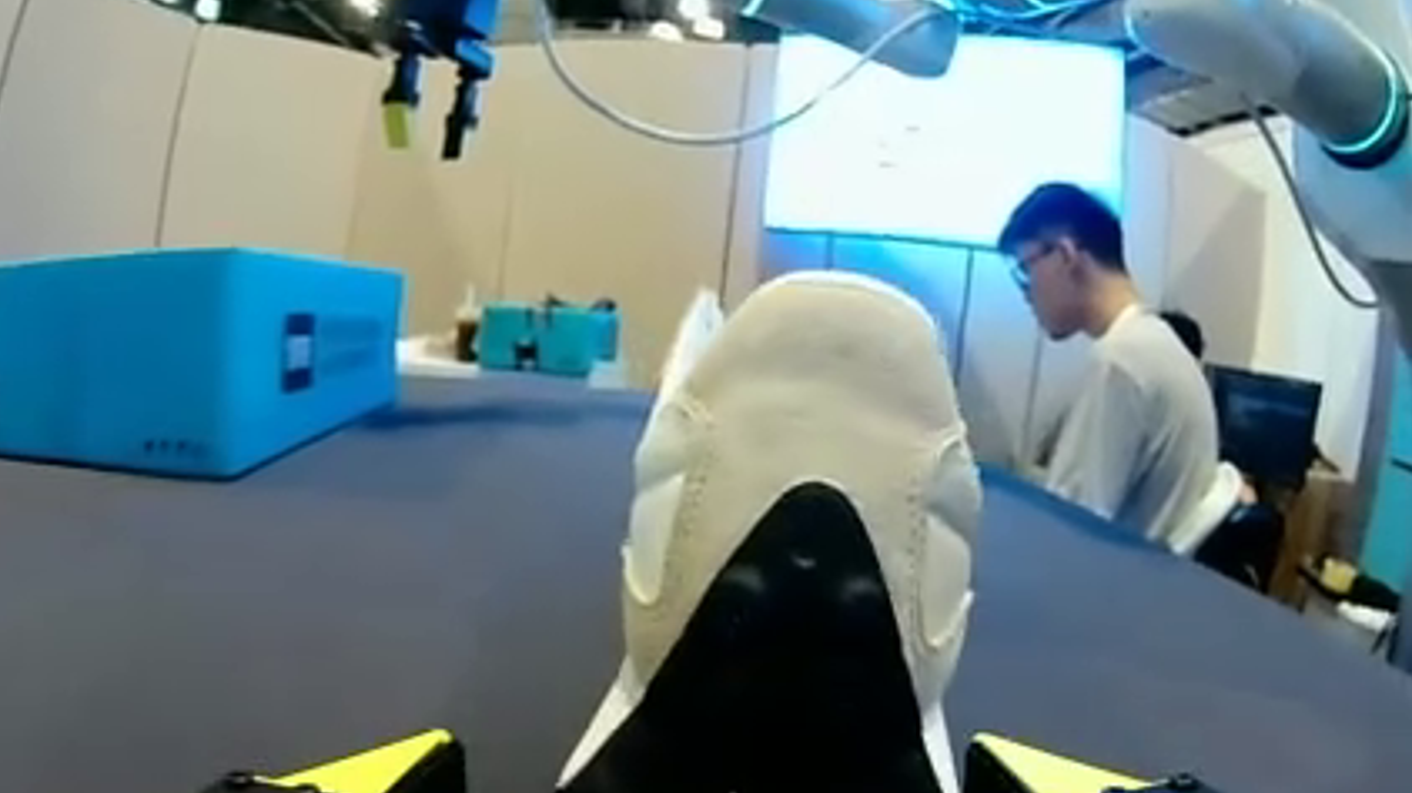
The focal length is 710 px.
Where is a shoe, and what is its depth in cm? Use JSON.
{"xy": [764, 761], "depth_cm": 12.0}
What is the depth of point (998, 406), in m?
2.226
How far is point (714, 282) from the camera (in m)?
2.342
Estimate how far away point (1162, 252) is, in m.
2.128
